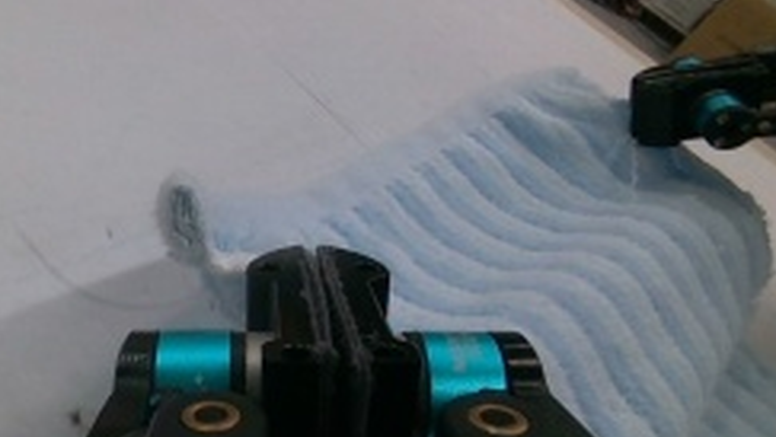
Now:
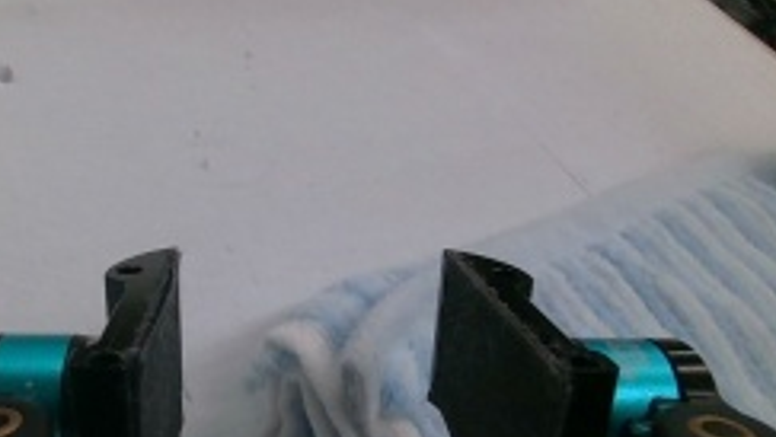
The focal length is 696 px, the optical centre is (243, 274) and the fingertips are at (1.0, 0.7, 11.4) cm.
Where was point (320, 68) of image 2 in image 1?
[57, 10]
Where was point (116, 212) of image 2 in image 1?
out of view
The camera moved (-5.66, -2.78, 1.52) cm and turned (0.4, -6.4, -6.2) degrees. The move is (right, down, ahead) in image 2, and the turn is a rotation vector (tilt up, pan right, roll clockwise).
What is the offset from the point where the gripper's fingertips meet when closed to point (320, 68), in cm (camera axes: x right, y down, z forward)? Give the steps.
Same point in image 1: (57, 10)
Lens distortion: small
Without the rotation = (57, 10) rotated by (-0.4, 6.4, 6.2) degrees = (167, 7)
Disparity in x = 167 - 320 = -153 px
Pixels from centre = 167 - 243 = -76 px
Depth = (focal length · move right - pixels from centre · move ahead) / disparity = (696 · (-5.66) - (-76) · 1.52) / (-153) = (-3939.36 - (-115.52)) / (-153) = -3823.84 / (-153) = 25.0 cm
Right of the camera = (x - centre x) · depth / focal length = (320 - 243) · 25.0 / 696 = 2.8 cm
Down from the camera = (y - centre y) · depth / focal length = (68 - 274) · 25.0 / 696 = -7.4 cm
From the fingertips = (right, down, depth) - fingertips = (2.8, -7.4, 25.0) - (1.0, 0.7, 11.4) = (1.8, -8.1, 13.6) cm
Would the fingertips close on that exact spot? no
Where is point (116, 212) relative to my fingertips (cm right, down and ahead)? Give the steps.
Same point in image 1: out of view, so can't triangulate
Depth ≈ 17.2 cm
Right of the camera = (x - centre x) · depth / focal length = (116 - 243) · 17.2 / 696 = -3.1 cm
Down from the camera = (y - centre y) · depth / focal length = (212 - 274) · 17.2 / 696 = -1.5 cm
From the fingertips = (right, down, depth) - fingertips = (-3.1, -1.5, 17.2) - (1.0, 0.7, 11.4) = (-4.1, -2.2, 5.8) cm
Would the fingertips close on that exact spot? no
